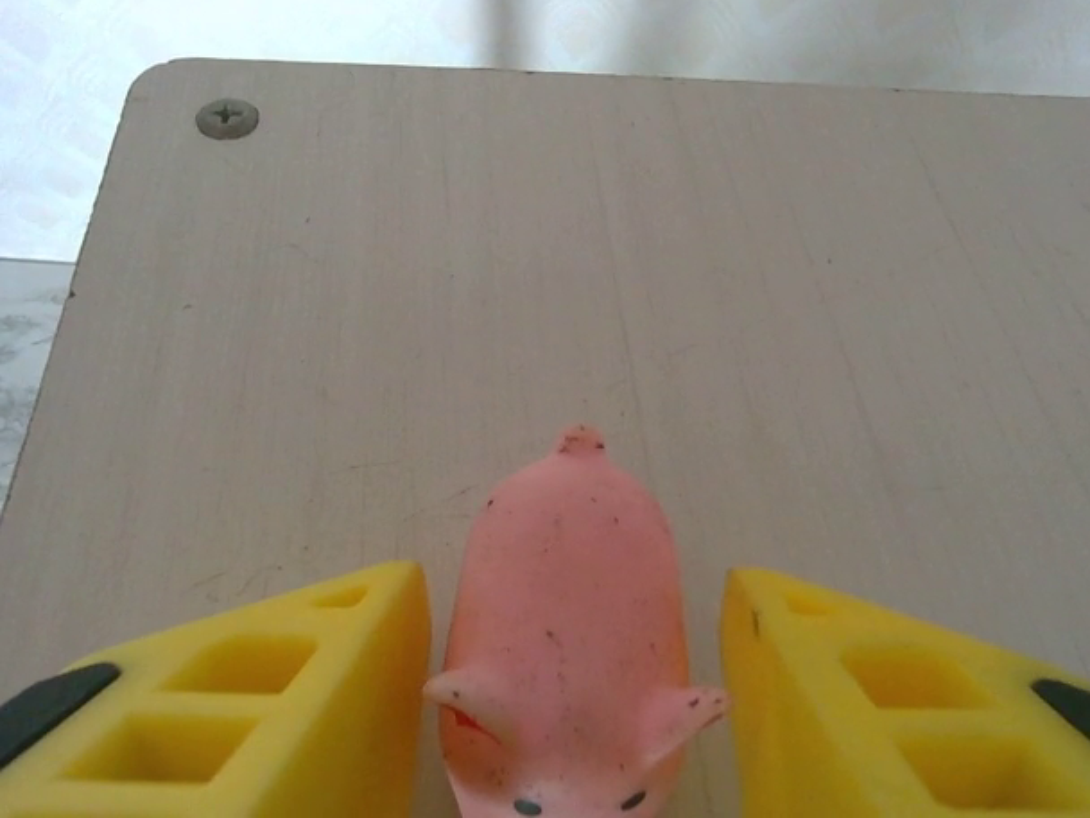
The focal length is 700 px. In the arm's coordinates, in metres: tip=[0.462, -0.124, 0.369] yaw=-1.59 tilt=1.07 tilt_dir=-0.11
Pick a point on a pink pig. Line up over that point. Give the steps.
Pink pig: at (565, 623)
Going straight down, the gripper lands at: (578, 603)
Gap right in the picture ~ -0.004 m
Gap up in the picture ~ -0.006 m
Picture right, in the arm's axes = (cos(yaw), sin(yaw)) = (cos(-1.59), sin(-1.59)) = (-0.019, -1.000)
Picture up, in the arm's axes = (-sin(yaw), cos(yaw)) = (1.000, -0.019)
Move = gap right * picture right + gap up * picture up = -0.004 * (-0.019, -1.000) + (-0.006) * (1.000, -0.019) = (-0.006, 0.004) m
Goal = tip + move = (0.462, -0.124) + (-0.006, 0.004) = (0.456, -0.120) m
Distance to move = sqrt((-0.006)**2 + 0.004**2) = 0.007 m
Lined up to begin with (within 0.02 m)? 0.007 < 0.02, so yes
